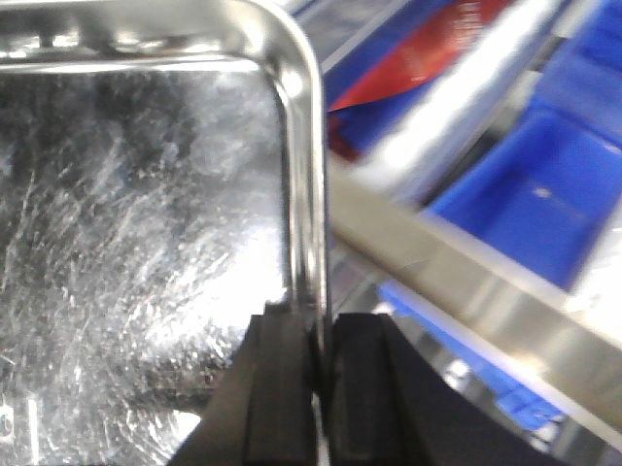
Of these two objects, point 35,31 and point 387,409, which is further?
point 35,31

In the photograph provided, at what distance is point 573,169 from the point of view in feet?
2.929

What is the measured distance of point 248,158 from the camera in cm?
13.3

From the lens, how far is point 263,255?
0.131m

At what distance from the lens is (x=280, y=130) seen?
0.452ft

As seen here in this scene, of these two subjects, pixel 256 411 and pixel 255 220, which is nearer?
pixel 256 411

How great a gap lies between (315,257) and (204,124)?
4.8 centimetres

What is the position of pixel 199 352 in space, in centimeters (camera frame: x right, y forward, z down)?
(-3.0, 13.0, 3.7)

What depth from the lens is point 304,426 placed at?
7.9cm

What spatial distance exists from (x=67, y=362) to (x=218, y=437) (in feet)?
0.257

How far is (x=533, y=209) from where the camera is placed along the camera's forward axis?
0.903 m

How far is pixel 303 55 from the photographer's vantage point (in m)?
0.138

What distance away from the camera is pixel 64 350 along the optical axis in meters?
0.132

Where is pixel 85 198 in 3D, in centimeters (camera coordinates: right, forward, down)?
(-6.2, 13.2, -0.5)

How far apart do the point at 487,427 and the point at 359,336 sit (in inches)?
1.30

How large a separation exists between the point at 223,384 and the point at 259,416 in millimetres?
12

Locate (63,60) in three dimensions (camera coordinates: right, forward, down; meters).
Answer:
(-0.068, 0.133, -0.043)

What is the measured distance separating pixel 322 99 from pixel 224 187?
0.038 m

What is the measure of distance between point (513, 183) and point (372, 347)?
905 mm

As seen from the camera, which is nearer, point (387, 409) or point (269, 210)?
point (387, 409)

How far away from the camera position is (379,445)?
0.076 meters
